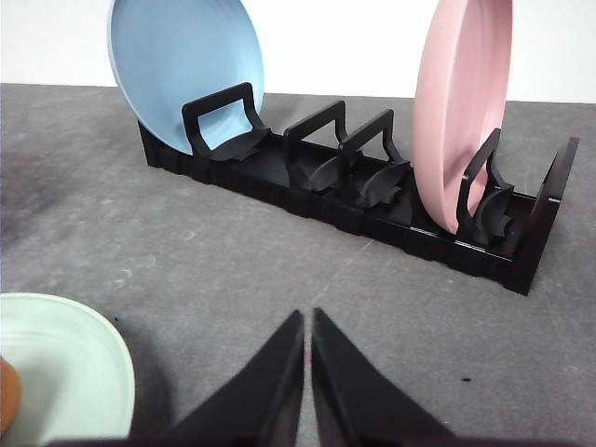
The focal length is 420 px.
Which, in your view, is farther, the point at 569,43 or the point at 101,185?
the point at 569,43

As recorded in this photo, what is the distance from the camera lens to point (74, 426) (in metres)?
0.216

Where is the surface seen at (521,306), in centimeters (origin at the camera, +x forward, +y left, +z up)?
(29.4, -14.9, -5.9)

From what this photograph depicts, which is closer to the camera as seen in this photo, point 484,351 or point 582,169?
point 484,351

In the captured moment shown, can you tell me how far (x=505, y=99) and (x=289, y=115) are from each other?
309 millimetres

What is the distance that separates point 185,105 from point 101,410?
0.956 feet

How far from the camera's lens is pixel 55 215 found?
0.393 metres

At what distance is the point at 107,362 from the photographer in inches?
9.41

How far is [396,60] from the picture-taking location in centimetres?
66.5

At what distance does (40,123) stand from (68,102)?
9.2cm

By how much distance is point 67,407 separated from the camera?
22.5cm

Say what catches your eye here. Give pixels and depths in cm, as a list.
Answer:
- pink plate (462, 103): 36.2 cm
- black dish rack (354, 200): 36.5 cm
- blue plate (186, 69): 46.1 cm
- potato (7, 396): 20.7 cm

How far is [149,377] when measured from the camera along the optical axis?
0.247m

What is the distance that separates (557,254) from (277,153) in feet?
0.987

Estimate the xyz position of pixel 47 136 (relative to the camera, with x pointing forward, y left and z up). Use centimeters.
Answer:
(55.3, 33.7, 11.2)

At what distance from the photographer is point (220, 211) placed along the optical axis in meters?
0.398

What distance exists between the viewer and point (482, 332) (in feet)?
0.900

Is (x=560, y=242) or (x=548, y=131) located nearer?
(x=560, y=242)
